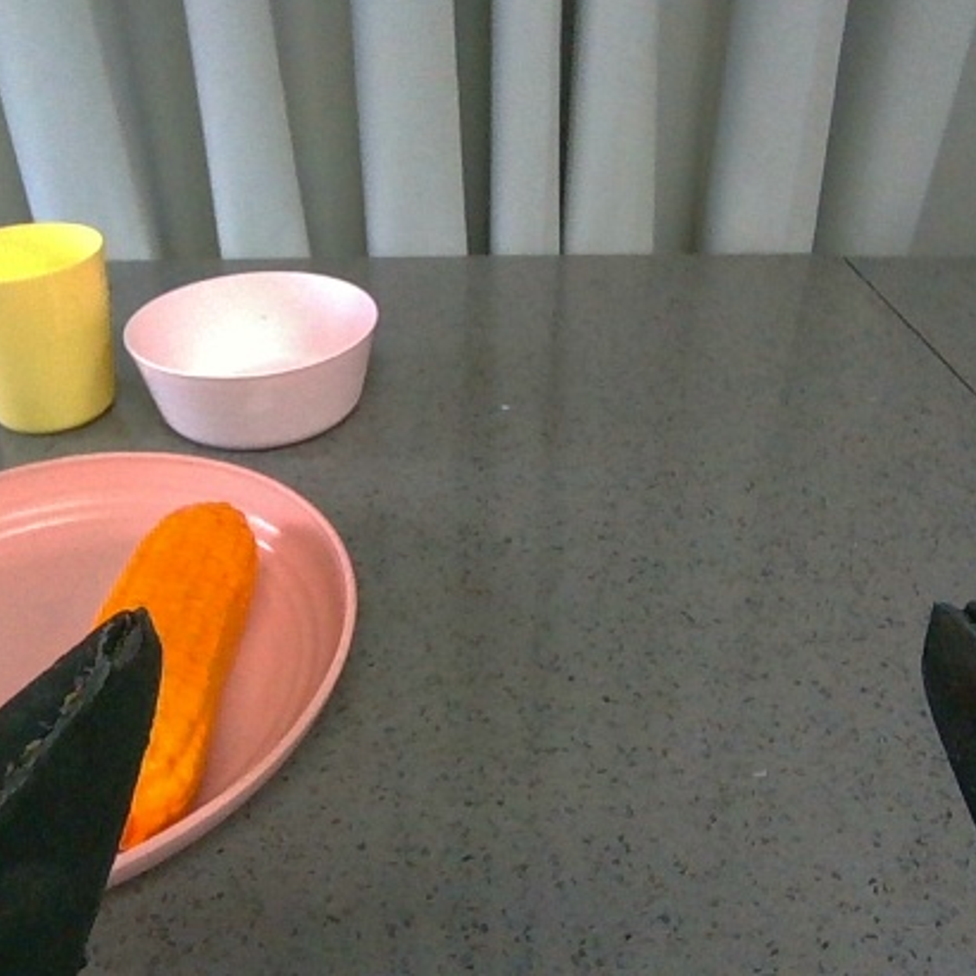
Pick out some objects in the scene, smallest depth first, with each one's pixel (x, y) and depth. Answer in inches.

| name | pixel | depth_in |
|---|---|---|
| orange carrot | [196, 572] | 12.0 |
| pink bowl | [251, 360] | 20.3 |

